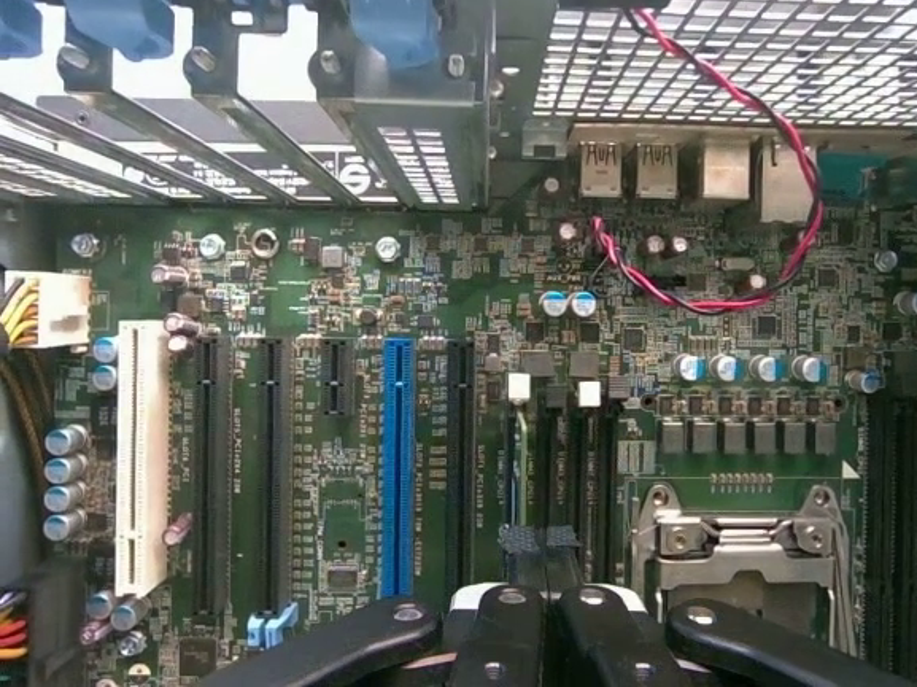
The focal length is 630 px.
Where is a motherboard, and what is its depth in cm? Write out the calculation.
Location: (386, 393)
Edges: (89, 441), (899, 414)
Apparent span = √((899 − 89)² + (441 − 414)²) = 810 px
True span ≈ 27.4 cm
Depth = focal length × true span / apparent span = 630 × 27.4 / 810 = 21.3 cm
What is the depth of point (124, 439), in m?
0.195
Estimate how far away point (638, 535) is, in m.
0.211
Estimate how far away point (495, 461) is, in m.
0.213
